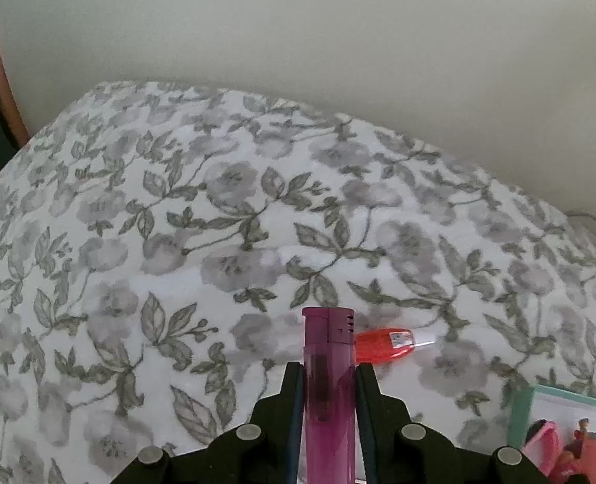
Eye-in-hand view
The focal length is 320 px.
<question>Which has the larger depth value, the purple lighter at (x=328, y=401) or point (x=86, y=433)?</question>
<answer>Point (x=86, y=433)</answer>
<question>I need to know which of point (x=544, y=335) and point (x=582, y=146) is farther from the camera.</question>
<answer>Point (x=582, y=146)</answer>
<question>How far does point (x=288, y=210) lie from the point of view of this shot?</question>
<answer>~34 cm</answer>
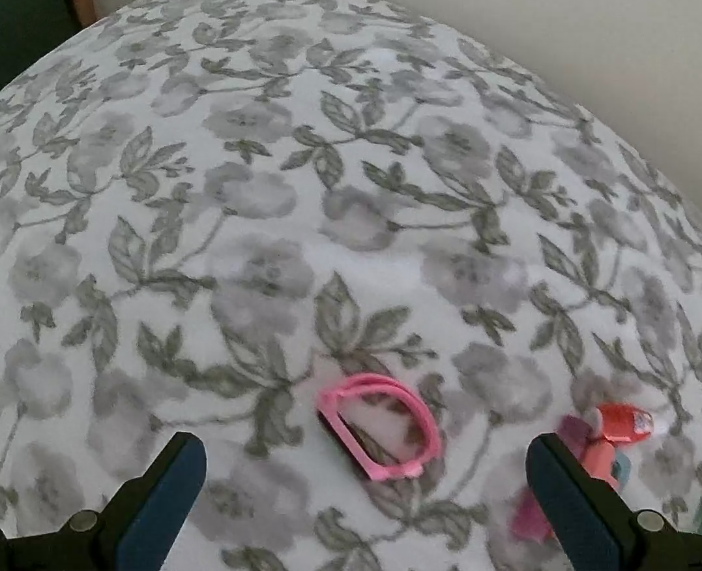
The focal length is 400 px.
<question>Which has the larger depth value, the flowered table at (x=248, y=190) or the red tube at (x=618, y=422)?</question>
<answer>The flowered table</answer>
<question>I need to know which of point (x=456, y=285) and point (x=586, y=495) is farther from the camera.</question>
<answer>Point (x=456, y=285)</answer>
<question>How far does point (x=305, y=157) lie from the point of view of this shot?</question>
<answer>~29 cm</answer>
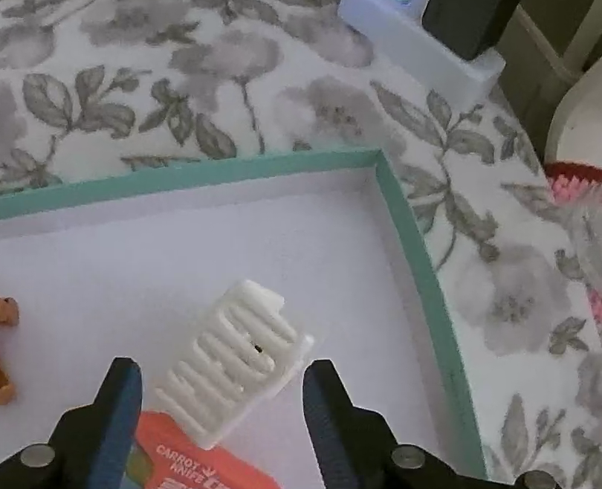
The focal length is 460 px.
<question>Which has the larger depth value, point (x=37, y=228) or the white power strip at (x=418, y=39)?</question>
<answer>The white power strip at (x=418, y=39)</answer>
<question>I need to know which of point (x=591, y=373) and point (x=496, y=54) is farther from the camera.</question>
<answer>Point (x=496, y=54)</answer>
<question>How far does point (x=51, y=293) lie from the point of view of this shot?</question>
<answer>~18 cm</answer>
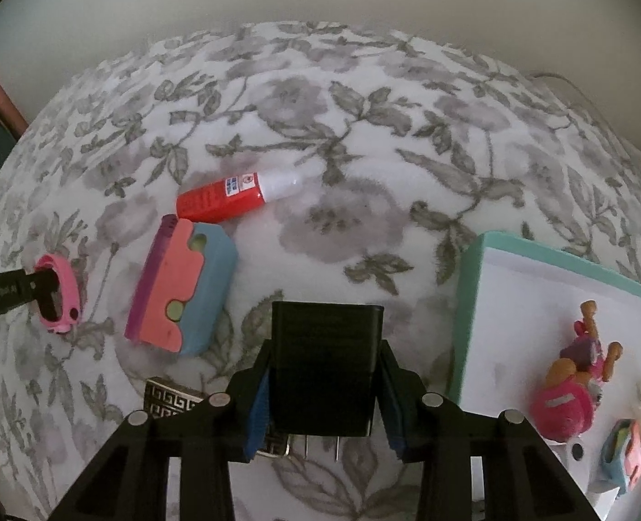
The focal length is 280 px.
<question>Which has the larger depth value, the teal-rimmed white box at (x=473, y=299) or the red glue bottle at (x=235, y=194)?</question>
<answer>The red glue bottle</answer>
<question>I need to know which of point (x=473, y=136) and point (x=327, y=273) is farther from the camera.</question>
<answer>Point (x=473, y=136)</answer>
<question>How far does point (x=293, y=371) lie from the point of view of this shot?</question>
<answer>~9 cm</answer>
